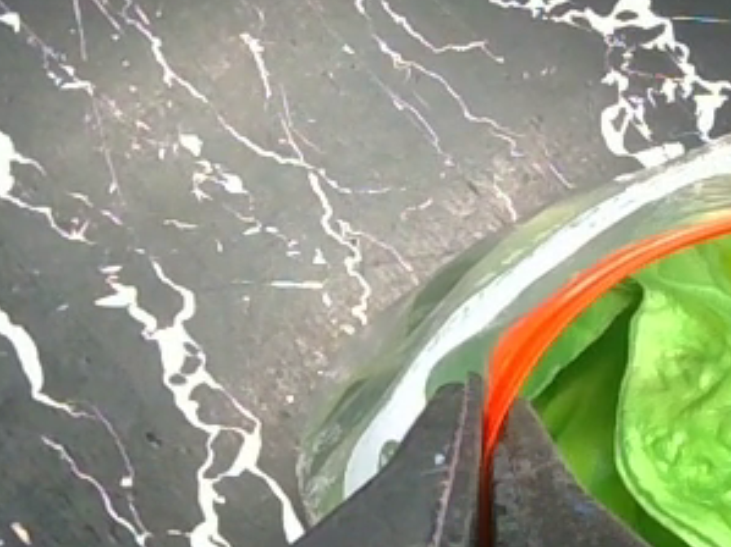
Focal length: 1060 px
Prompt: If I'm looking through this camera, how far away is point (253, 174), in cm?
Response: 39.8 cm

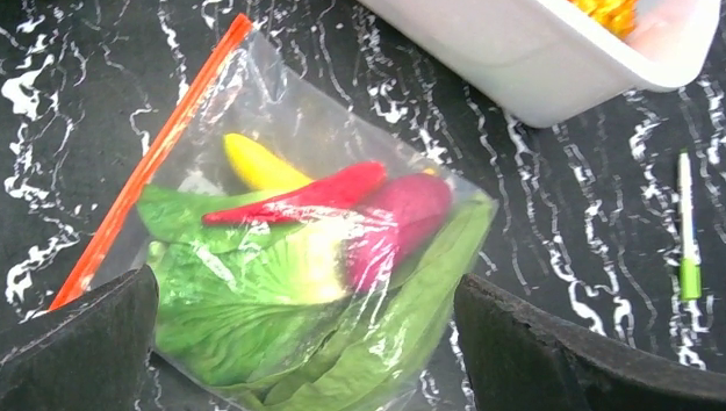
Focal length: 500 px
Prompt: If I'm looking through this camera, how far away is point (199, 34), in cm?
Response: 43.7 cm

